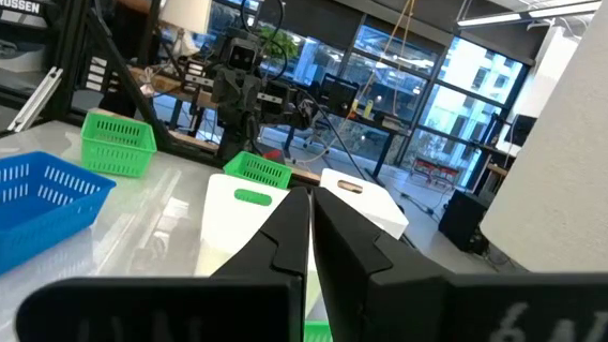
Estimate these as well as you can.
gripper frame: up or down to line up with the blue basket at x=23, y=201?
down
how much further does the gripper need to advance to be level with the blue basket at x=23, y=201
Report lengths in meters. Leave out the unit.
0.265
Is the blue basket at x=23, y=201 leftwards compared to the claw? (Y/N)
Y
